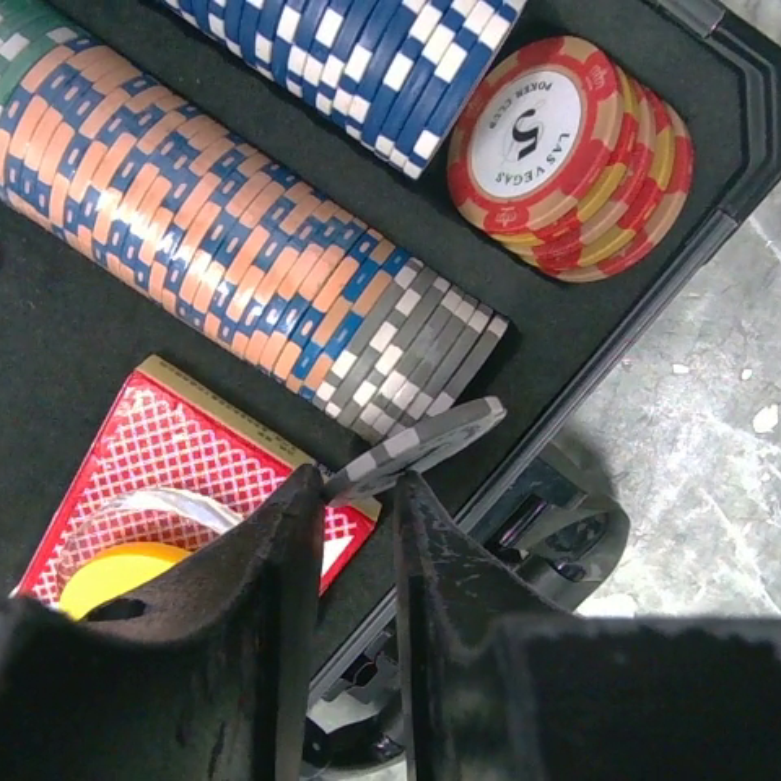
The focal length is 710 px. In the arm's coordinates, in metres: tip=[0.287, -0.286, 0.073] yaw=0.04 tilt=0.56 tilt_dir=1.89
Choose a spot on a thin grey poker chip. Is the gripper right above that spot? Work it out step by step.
Thin grey poker chip: at (417, 448)
Where the gripper would land: (371, 452)
Error right in the image ~ 0.015 m
Error up in the image ~ 0.016 m
Image right, in the arm's axes = (cos(yaw), sin(yaw)) = (cos(0.04), sin(0.04)) = (0.999, 0.040)
Image up, in the arm's axes = (-sin(yaw), cos(yaw)) = (-0.040, 0.999)
Move = error right * image right + error up * image up = 0.015 * (0.999, 0.040) + 0.016 * (-0.040, 0.999) = (0.014, 0.017) m
Target = tip + move = (0.287, -0.286) + (0.014, 0.017) = (0.301, -0.269) m
Length of the move = sqrt(0.014**2 + 0.017**2) = 0.022 m
Lined up (within 0.02 m)? 0.022 >= 0.02, so no
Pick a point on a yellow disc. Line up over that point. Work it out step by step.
Yellow disc: at (129, 565)
Where the gripper would land: (371, 452)
Error right in the image ~ -0.051 m
Error up in the image ~ -0.022 m
Image right, in the arm's axes = (cos(yaw), sin(yaw)) = (cos(0.04), sin(0.04)) = (0.999, 0.040)
Image up, in the arm's axes = (-sin(yaw), cos(yaw)) = (-0.040, 0.999)
Move = error right * image right + error up * image up = -0.051 * (0.999, 0.040) + (-0.022) * (-0.040, 0.999) = (-0.050, -0.024) m
Target = tip + move = (0.287, -0.286) + (-0.050, -0.024) = (0.237, -0.310) m
Length of the move = sqrt((-0.050)**2 + (-0.024)**2) = 0.055 m
Lined up before the move (within 0.02 m)? 0.055 >= 0.02, so no
